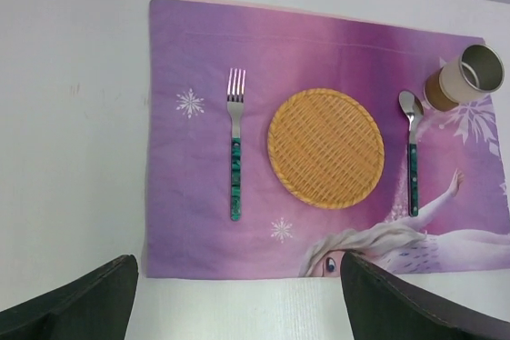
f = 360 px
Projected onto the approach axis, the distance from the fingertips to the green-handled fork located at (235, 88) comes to three hundred eighty-eight millimetres.
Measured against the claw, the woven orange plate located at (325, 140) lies right.
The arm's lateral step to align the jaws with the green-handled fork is four millimetres to the left.
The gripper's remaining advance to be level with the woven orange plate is three hundred forty-three millimetres.
